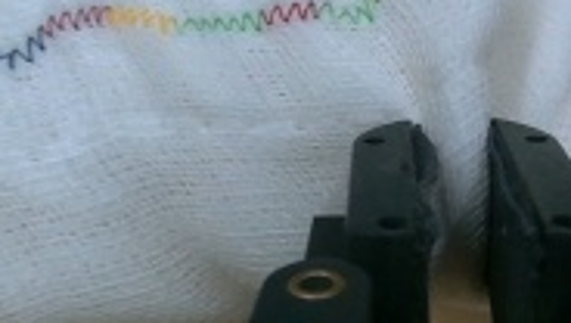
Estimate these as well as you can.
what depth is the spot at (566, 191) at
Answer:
3.2 inches
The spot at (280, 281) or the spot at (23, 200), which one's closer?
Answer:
the spot at (280, 281)
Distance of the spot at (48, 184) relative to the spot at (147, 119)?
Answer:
0.7 inches
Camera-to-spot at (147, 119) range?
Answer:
4.5 inches
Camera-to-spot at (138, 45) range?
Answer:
4.9 inches
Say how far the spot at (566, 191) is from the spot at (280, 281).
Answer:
1.5 inches
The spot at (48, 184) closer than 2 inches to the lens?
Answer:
no
